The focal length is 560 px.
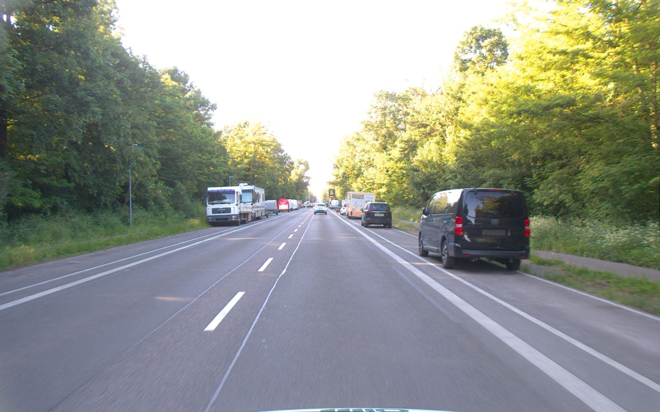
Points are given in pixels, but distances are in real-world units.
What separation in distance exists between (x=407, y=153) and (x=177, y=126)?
925 inches

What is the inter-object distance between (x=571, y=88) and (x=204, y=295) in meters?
19.0

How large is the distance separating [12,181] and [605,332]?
76.9 ft

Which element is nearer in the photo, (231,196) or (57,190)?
(57,190)

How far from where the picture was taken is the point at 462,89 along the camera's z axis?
54.3 meters

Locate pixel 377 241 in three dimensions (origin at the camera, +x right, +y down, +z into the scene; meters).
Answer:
(1.76, 1.54, 22.92)

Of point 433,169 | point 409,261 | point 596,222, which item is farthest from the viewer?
point 433,169

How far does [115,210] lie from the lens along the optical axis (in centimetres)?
4072

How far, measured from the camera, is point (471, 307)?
8367 mm

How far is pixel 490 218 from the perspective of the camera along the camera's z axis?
12815 mm

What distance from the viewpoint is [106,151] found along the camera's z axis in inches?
1617

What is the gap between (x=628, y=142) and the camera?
1962cm

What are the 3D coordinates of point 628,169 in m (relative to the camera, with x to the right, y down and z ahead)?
(9.47, -1.02, 17.95)

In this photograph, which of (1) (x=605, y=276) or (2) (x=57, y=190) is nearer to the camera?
(1) (x=605, y=276)

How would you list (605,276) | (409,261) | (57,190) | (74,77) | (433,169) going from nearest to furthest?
(605,276), (409,261), (74,77), (57,190), (433,169)

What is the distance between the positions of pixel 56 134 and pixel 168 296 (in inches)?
739

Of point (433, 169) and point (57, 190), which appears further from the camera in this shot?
point (433, 169)

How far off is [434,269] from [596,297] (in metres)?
4.33

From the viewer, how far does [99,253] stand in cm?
1872

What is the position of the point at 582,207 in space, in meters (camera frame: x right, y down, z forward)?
(10.70, 0.19, 24.00)

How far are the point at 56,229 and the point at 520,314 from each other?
23.0 m

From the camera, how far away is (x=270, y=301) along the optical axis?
28.3 ft

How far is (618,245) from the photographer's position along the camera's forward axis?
16535mm
